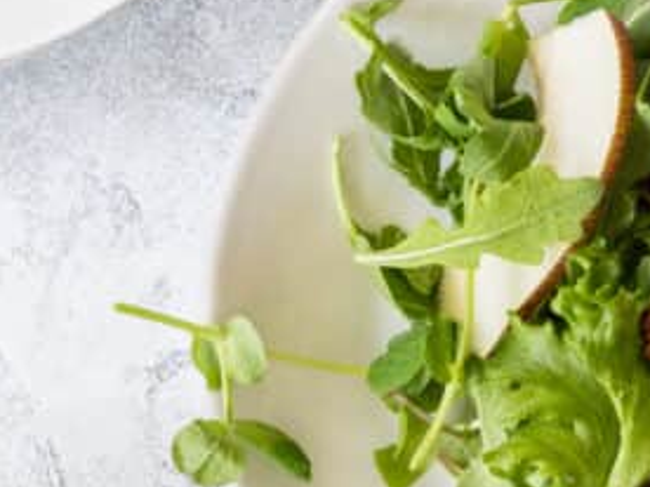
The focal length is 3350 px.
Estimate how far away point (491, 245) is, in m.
0.712
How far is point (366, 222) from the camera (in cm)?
76.1
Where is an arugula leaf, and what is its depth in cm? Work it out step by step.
Pixel: (495, 224)
Edges: (354, 259), (601, 191)
Size in the image = sqrt((601 - 354)^2 + (259 - 191)^2) = 256 px
True size ≈ 5.5 cm
Distance = focal length * true size / size in the image = 3350 * 5.5 / 256 = 72.0 cm
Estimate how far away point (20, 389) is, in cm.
80.0
